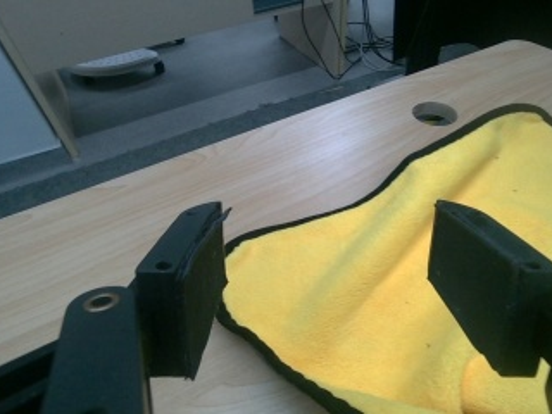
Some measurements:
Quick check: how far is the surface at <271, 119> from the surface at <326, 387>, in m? 1.346 metres.
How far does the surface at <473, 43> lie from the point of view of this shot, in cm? 138.1 centimetres.
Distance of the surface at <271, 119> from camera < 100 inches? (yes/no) Yes.
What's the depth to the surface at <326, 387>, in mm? 205 millimetres.
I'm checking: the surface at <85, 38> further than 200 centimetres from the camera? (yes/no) No.
